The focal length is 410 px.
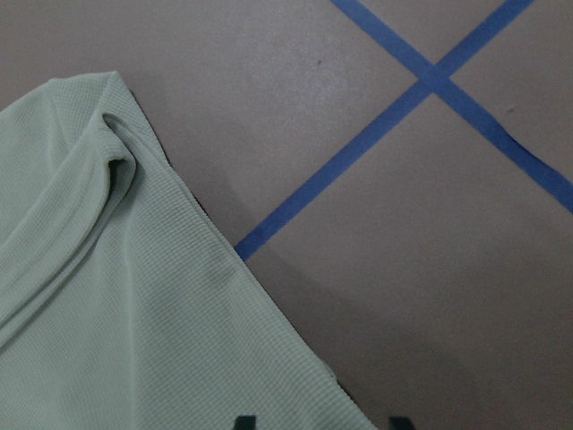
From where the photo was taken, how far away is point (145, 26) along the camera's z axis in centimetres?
26.9

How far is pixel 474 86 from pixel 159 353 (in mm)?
205

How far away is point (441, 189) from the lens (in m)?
0.199

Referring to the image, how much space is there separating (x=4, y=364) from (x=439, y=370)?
0.246 m

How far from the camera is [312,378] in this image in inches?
7.07

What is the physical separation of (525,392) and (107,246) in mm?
223

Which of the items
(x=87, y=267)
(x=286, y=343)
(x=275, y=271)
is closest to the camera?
(x=286, y=343)

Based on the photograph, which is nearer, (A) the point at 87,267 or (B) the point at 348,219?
(B) the point at 348,219

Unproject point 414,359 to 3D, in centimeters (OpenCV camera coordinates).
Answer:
(5.8, 6.7, 18.9)

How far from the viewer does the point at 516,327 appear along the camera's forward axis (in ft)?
0.589

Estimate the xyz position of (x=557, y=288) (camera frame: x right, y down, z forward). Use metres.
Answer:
(0.116, 0.032, 0.178)

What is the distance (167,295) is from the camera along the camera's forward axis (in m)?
0.213

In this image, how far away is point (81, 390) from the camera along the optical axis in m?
0.227

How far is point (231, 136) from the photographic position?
237 millimetres

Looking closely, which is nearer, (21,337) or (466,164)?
(466,164)

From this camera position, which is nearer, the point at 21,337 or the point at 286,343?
the point at 286,343

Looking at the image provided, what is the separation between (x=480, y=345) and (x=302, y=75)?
6.41 inches

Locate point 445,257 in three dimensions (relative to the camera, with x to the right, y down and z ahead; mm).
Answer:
(73, 20, 193)

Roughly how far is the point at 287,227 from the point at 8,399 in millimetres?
194

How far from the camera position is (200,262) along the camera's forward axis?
216 millimetres

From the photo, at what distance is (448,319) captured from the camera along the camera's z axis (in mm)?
188

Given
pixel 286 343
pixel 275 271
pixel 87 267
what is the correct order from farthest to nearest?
pixel 87 267 > pixel 275 271 > pixel 286 343

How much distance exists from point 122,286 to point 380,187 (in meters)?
0.150
